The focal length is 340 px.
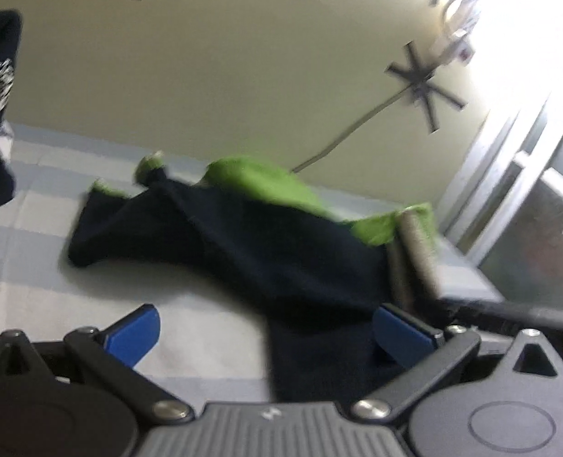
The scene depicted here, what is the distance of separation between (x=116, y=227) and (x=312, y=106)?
1.413 ft

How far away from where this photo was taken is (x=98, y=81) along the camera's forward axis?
1.369ft

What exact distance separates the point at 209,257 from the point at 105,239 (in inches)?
3.64

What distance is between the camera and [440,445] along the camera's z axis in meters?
0.047

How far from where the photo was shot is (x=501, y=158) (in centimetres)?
69.4

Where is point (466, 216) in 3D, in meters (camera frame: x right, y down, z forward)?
(0.466, -0.029, 0.778)

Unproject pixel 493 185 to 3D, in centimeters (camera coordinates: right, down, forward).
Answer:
(51.0, -10.1, 71.0)

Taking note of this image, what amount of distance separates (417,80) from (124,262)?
0.625 metres

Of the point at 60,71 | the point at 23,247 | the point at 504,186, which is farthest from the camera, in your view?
the point at 504,186

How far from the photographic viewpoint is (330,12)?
0.476 metres

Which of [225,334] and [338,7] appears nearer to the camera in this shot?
[225,334]

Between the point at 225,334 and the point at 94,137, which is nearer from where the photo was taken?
the point at 225,334

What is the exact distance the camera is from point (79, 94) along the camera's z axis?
415 mm

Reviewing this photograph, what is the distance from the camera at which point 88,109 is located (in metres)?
0.435

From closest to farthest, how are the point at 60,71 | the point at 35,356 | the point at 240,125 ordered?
the point at 35,356 → the point at 60,71 → the point at 240,125

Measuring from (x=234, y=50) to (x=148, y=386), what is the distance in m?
0.506

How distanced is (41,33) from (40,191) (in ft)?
0.831

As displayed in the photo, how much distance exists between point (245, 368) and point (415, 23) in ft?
2.084

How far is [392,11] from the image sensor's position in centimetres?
50.4

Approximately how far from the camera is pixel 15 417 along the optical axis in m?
0.044

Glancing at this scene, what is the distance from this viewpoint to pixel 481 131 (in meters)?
0.726

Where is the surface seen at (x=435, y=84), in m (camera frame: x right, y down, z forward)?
(0.330, -0.304, 0.635)

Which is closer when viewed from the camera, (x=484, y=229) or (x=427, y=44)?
(x=427, y=44)
